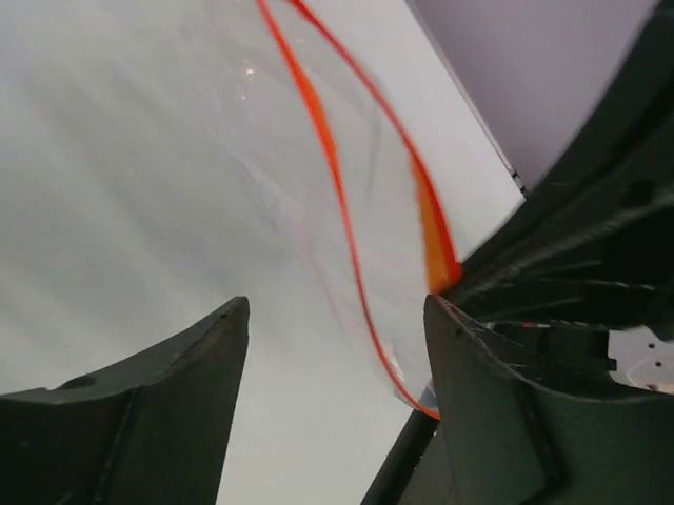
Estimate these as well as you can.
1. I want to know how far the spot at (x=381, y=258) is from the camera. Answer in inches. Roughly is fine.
18 inches or so.
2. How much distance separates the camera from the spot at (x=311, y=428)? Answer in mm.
Close to 387 millimetres.
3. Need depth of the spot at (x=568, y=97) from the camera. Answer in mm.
600 millimetres.
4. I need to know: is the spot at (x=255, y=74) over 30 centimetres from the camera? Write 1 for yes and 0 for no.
1
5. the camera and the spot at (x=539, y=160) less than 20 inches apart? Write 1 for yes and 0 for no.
0
